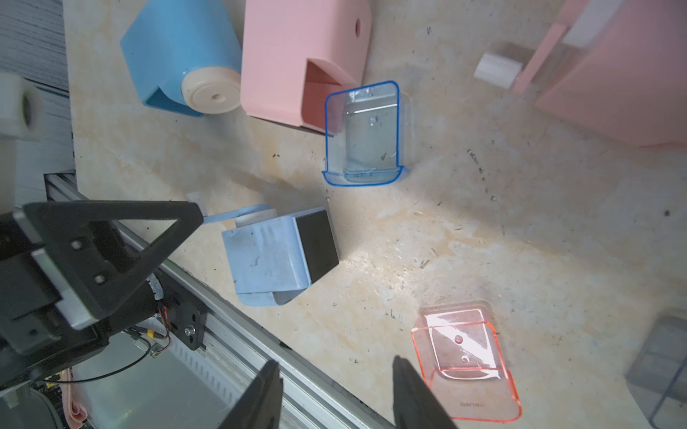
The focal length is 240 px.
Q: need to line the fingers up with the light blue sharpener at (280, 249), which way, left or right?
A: Left
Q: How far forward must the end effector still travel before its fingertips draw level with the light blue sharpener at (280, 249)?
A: 82mm
